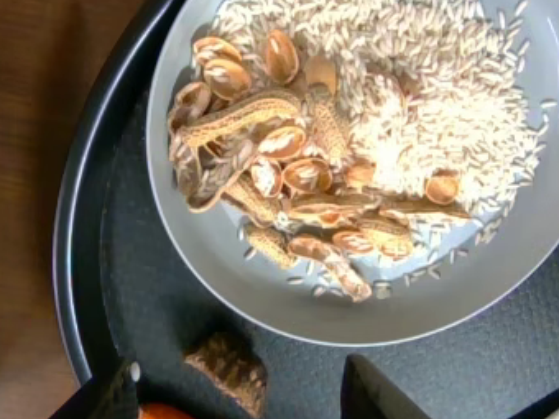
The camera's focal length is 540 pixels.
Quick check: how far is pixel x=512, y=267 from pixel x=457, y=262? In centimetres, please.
Roughly 2.3 centimetres.
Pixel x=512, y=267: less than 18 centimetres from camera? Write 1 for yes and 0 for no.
0
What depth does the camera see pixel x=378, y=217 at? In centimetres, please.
About 22.9 centimetres from the camera.
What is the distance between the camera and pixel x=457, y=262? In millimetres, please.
257 millimetres or so.
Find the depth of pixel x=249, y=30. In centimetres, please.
The camera is 20.2 centimetres from pixel x=249, y=30.
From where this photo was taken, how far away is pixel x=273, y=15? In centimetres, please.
Roughly 20.2 centimetres.
